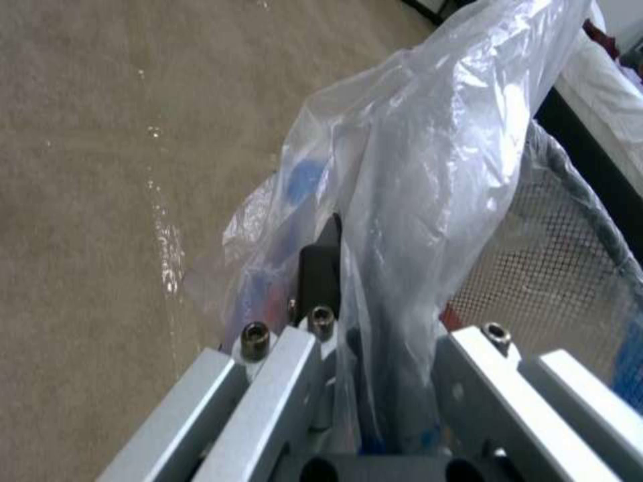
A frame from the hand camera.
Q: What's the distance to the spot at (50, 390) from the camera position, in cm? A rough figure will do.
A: 40
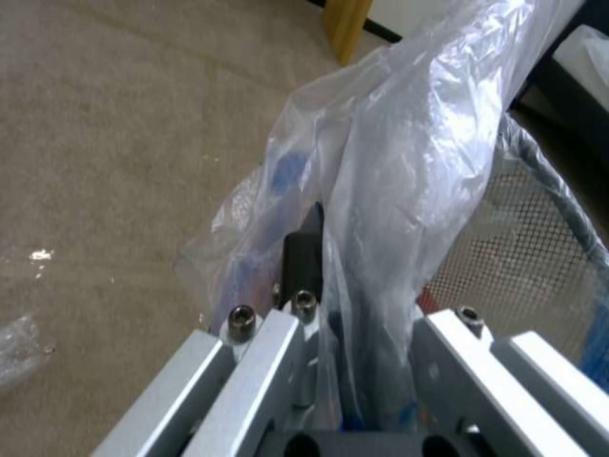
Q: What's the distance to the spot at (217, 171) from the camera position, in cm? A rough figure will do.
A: 73
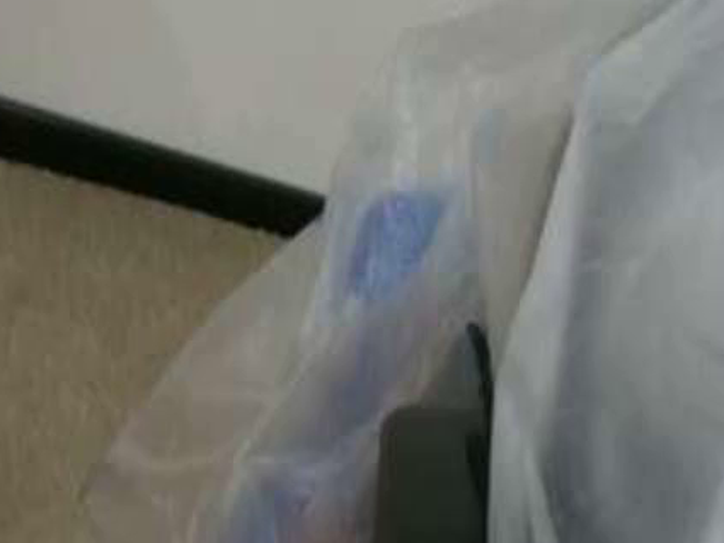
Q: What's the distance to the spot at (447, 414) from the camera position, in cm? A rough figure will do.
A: 11
